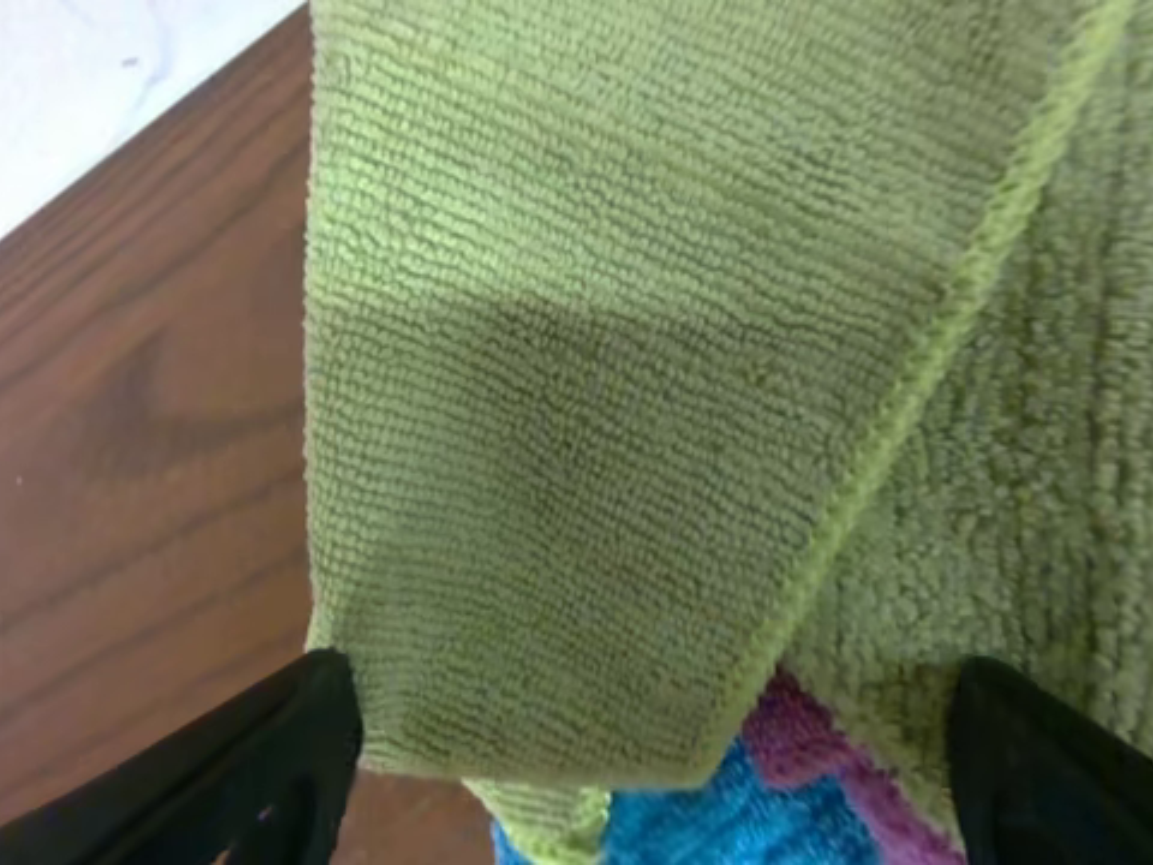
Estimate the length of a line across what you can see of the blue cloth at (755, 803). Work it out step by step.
Real span ≈ 3.4 cm
Opposite edges: (613, 803), (846, 803)
Apparent span = 846 - 613 = 233 px
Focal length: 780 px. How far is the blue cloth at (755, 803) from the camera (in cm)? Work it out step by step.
Depth = focal length * real span / apparent span = 780 * 3.4 / 233 = 11.4 cm
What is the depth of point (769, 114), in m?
0.087
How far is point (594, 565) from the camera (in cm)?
9.2
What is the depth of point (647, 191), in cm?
8.8
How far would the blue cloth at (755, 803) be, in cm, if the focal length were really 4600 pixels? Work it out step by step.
Depth = focal length * real span / apparent span = 4600 * 3.4 / 233 = 67.1 cm
